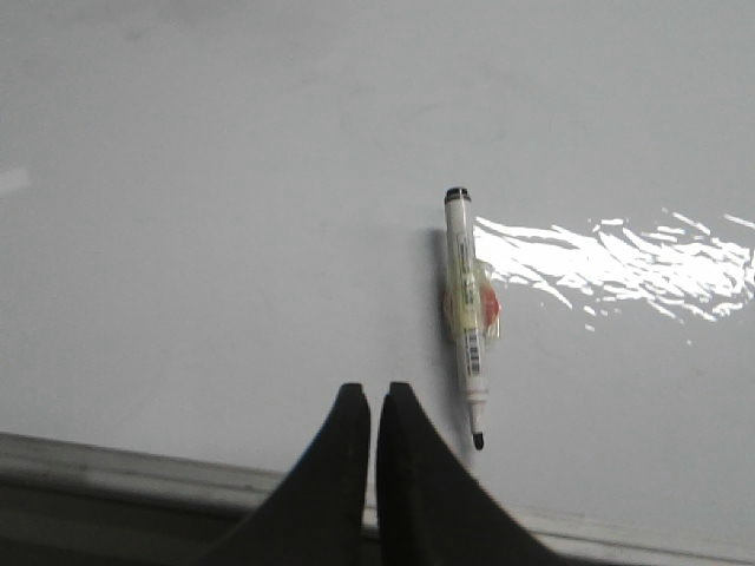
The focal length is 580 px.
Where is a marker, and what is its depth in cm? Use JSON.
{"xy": [467, 315], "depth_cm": 30.2}
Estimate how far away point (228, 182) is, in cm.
35.8
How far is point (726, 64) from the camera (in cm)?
40.7
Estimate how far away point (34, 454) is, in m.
0.29
